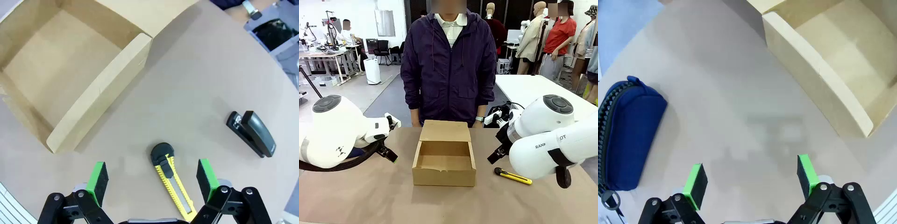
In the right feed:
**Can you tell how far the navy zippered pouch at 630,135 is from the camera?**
~22.5 cm

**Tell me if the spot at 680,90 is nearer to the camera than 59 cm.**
yes

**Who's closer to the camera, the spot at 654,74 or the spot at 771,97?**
the spot at 771,97

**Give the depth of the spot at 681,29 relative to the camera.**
~29.2 cm

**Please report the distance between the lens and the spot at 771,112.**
~24.7 cm

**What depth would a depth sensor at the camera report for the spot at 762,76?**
~25.5 cm

